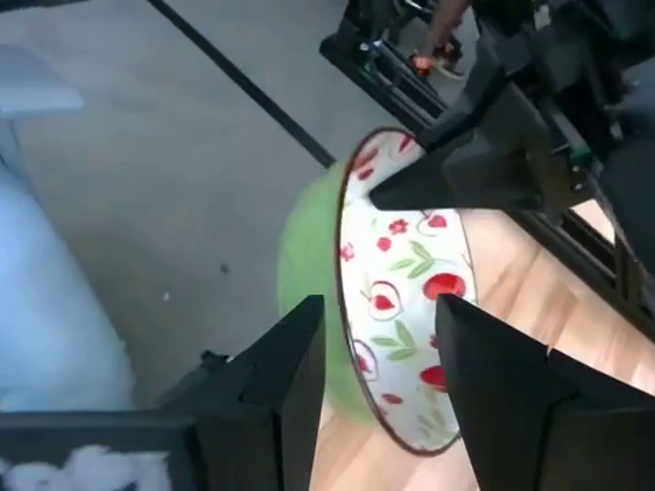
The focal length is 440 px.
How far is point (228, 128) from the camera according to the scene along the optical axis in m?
1.66

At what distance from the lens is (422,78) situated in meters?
0.63

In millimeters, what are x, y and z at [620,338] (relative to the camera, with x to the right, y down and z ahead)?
(336, 107, 489)

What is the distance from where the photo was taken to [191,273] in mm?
1295

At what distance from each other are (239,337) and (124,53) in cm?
123.3

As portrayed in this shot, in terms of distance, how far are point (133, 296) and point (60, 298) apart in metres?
0.71

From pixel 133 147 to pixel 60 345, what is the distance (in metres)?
1.13

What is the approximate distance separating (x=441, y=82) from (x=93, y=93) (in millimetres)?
1581

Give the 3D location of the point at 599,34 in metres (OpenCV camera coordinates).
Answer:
(0.090, -0.070, 0.141)

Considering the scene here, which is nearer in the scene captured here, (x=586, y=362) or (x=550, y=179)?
(x=550, y=179)

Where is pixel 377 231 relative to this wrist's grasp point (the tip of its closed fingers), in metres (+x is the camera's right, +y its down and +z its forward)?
(0.005, -0.024, 0.072)

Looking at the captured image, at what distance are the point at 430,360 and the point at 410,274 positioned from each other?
3.5cm

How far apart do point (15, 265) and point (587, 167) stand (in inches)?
23.15

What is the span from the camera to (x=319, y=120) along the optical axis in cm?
182.8

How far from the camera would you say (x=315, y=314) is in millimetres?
93

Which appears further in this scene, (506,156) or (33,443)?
(506,156)

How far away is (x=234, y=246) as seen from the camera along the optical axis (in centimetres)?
138.5

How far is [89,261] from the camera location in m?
1.23

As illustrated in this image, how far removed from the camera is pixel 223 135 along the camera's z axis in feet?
5.35

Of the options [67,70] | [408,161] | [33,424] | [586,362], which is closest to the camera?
[33,424]

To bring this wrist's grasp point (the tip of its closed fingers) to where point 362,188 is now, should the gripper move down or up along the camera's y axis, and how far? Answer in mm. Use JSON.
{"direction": "up", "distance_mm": 41}

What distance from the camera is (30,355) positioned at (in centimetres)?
49.5

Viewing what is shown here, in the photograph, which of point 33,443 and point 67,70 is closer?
point 33,443

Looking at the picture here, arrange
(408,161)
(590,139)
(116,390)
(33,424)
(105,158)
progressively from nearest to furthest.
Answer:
(33,424)
(590,139)
(408,161)
(116,390)
(105,158)

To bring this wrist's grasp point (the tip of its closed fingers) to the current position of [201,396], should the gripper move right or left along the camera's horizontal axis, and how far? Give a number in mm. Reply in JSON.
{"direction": "left", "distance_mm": 33}

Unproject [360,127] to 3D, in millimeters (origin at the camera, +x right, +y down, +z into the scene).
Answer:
(144, -501, 1875)

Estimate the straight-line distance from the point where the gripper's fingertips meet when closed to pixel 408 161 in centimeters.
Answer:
9.2
